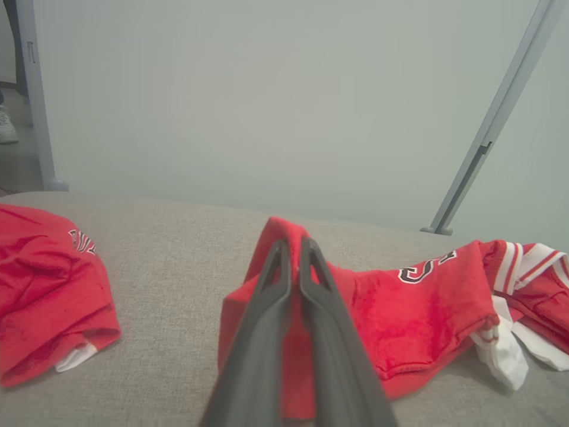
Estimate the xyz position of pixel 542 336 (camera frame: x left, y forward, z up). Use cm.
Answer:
(-25.7, 27.7, -12.3)

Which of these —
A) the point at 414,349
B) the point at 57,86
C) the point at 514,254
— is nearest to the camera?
the point at 414,349

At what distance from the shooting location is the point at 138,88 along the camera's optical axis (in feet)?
1.853

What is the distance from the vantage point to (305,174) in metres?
0.706

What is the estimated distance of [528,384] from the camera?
23.1cm

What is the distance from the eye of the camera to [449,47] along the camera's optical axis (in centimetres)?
59.8

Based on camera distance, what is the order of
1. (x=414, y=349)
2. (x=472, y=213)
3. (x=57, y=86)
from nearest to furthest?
(x=414, y=349)
(x=57, y=86)
(x=472, y=213)

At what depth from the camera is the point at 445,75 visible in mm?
628

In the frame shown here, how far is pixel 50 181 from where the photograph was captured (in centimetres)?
62.8

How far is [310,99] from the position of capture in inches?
24.30

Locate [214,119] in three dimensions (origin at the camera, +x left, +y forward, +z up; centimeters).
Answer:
(14.4, 61.2, 19.3)

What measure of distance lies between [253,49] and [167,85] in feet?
0.587

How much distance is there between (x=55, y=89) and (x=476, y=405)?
2.478 ft

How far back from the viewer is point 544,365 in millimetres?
253

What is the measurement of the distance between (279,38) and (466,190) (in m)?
0.629

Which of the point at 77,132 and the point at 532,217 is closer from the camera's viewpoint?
the point at 77,132

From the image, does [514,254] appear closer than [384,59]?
Yes

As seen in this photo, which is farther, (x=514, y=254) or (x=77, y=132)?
(x=77, y=132)

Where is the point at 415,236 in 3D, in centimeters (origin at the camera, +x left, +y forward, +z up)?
(-20.3, 45.2, -3.6)

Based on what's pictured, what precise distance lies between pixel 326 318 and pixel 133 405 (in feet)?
0.531

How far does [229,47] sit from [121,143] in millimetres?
291

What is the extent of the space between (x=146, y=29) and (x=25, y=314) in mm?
517

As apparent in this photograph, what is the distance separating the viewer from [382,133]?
26.72 inches
